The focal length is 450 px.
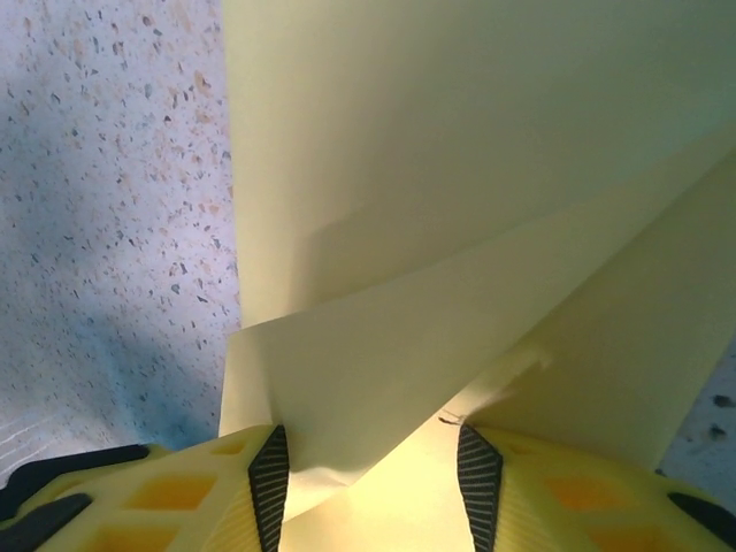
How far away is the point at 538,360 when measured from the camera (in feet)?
0.240

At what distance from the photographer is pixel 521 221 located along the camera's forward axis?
0.222ft

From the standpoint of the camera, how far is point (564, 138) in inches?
2.41

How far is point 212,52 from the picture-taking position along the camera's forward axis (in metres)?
0.091

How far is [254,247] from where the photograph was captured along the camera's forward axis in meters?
0.104

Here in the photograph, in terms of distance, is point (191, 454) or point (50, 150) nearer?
point (191, 454)

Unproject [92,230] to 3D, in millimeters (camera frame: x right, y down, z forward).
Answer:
(-92, -17, 148)

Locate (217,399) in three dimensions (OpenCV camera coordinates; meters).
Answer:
(-0.049, 0.038, 0.144)

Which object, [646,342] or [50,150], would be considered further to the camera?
[50,150]

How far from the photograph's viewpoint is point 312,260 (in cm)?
9.4

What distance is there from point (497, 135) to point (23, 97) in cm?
15.2

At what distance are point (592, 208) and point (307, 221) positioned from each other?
0.053m

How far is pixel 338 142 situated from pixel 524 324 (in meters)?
0.045

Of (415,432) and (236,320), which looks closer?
(415,432)

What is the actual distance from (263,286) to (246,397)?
1.11 inches

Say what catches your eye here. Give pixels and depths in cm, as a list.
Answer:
- paper (460,173): 7.0 cm

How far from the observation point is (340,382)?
93 millimetres

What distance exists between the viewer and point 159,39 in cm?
9.8
